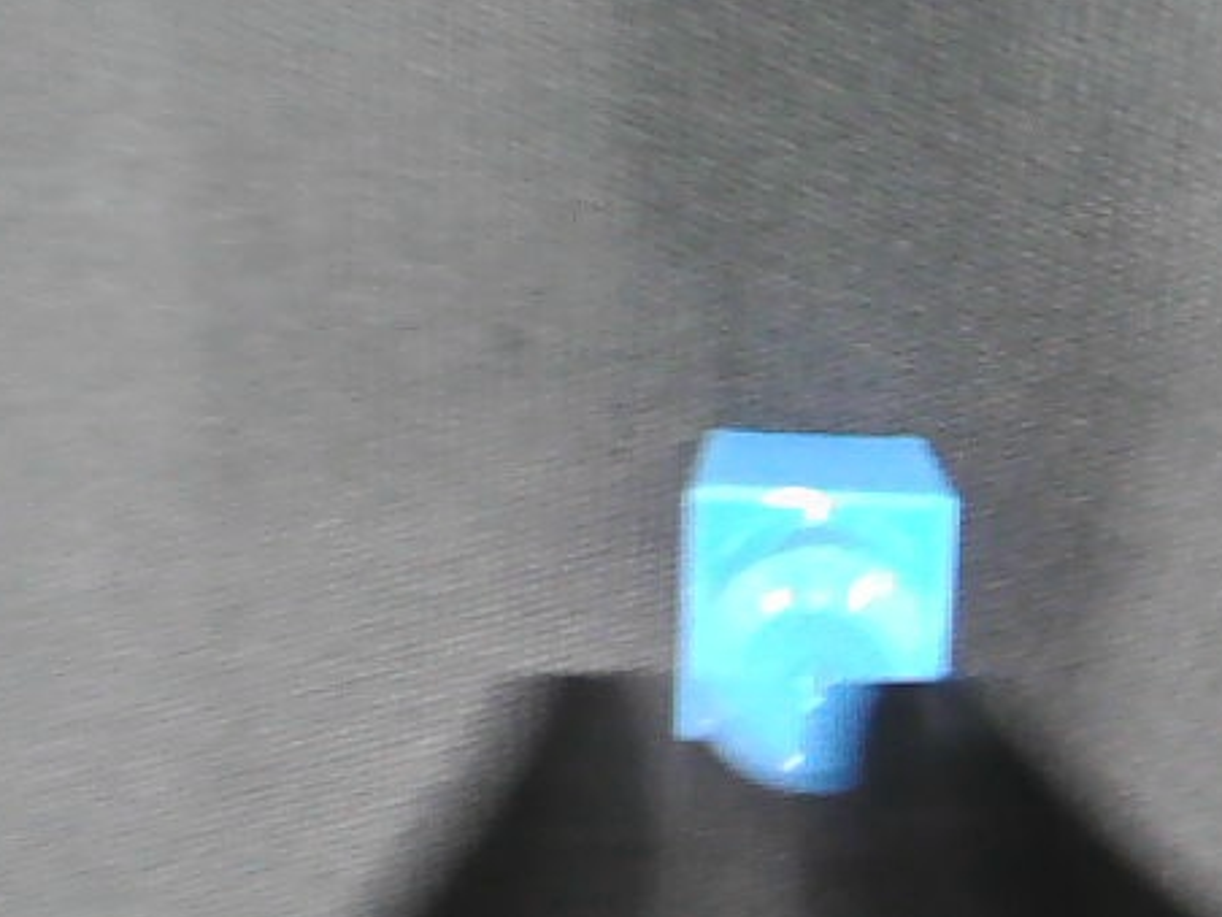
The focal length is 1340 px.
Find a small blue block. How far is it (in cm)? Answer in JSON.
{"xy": [820, 582], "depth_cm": 15.6}
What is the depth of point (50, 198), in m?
0.183
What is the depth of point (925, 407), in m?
0.194
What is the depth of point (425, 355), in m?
0.193
